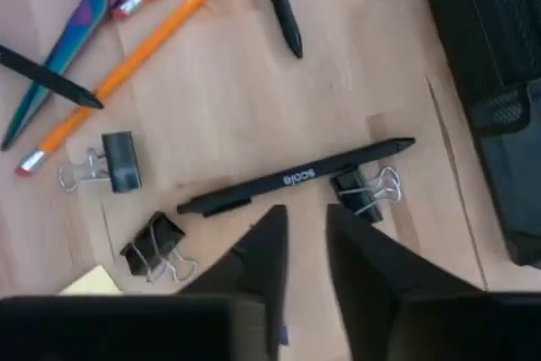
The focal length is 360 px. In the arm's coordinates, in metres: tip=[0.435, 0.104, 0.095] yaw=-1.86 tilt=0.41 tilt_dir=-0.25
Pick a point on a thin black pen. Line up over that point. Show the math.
Thin black pen: at (298, 178)
Spot straight below the gripper: (302, 203)
Error right in the picture ~ -0.002 m
Error up in the picture ~ 0.015 m
Picture right, in the arm's axes = (cos(yaw), sin(yaw)) = (cos(-1.86), sin(-1.86)) = (-0.285, -0.958)
Picture up, in the arm's axes = (-sin(yaw), cos(yaw)) = (0.958, -0.285)
Move = error right * picture right + error up * picture up = -0.002 * (-0.285, -0.958) + 0.015 * (0.958, -0.285) = (0.015, -0.002) m
Target = tip + move = (0.435, 0.104) + (0.015, -0.002) = (0.450, 0.102) m
Distance to move = sqrt(0.015**2 + (-0.002)**2) = 0.015 m
Lined up to begin with (within 0.02 m)? 0.015 < 0.02, so yes
